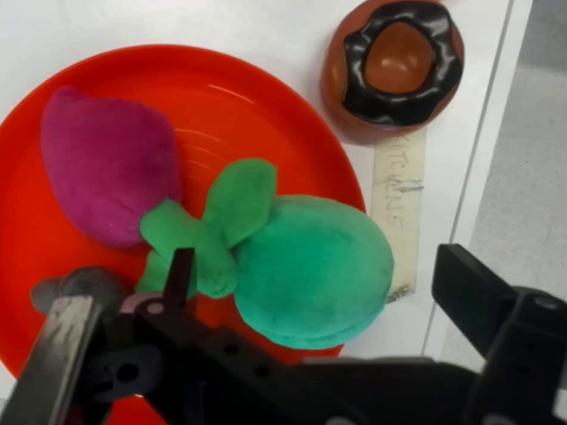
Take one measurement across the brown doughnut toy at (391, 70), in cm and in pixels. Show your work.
Real span ≈ 5.8 cm
Opposite edges: (323, 70), (461, 70)
Span in the image = 461 - 323 = 138 px
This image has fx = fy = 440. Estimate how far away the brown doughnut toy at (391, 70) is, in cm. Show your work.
Distance = focal length * real span / span in the image = 440 * 5.8 / 138 = 18.5 cm
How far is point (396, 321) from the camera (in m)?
0.23
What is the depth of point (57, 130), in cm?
18.2
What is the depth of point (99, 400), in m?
0.11
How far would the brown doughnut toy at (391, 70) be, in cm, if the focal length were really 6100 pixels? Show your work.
Distance = focal length * real span / span in the image = 6100 * 5.8 / 138 = 256.4 cm
